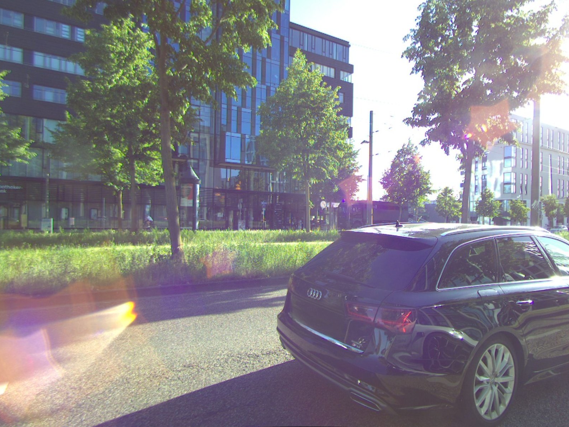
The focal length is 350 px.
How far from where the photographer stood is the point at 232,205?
45623 millimetres

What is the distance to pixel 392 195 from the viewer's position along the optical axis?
140ft

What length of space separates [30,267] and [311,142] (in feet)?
60.8

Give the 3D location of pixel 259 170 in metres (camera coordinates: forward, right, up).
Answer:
(53.76, -3.67, 6.21)

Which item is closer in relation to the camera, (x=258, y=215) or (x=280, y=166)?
(x=280, y=166)

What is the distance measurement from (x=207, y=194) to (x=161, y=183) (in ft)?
132

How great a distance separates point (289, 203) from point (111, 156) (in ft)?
88.9

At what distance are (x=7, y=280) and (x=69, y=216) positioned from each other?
37.2m

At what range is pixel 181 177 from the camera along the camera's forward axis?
91.6 ft

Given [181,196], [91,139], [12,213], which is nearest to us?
[91,139]

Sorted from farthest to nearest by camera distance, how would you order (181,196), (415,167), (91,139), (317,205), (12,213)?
(317,205) > (12,213) > (181,196) > (415,167) > (91,139)

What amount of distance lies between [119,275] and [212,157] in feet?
130

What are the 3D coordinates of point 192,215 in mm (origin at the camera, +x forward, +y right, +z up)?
(28175, -7186, -176)

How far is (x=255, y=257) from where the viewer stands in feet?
24.6

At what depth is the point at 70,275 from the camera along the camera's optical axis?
6.38 meters

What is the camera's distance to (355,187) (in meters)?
38.6

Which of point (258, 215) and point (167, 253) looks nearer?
point (167, 253)

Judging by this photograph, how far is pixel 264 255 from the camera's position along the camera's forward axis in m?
8.27

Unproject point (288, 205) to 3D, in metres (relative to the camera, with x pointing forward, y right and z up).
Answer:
(50.06, 0.73, 1.05)

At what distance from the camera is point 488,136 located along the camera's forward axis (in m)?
13.4

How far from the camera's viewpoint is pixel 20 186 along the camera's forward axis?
119 ft

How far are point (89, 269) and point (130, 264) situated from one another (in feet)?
2.28
